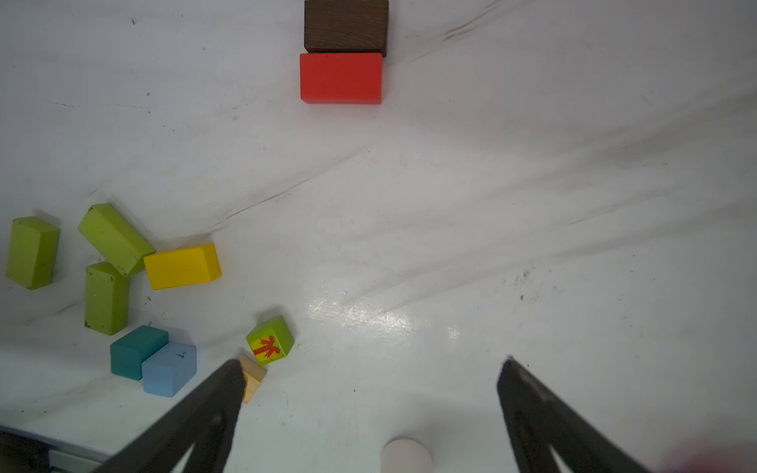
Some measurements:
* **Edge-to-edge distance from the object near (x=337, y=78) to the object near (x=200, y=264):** 14 centimetres
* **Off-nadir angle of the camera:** 14°
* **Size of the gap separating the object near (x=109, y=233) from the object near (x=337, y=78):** 19 centimetres
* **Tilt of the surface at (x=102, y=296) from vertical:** 90°
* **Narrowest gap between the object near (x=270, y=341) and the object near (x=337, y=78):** 17 centimetres
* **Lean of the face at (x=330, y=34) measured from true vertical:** 89°
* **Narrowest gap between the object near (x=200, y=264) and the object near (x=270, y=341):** 5 centimetres
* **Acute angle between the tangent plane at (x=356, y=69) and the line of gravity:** 89°
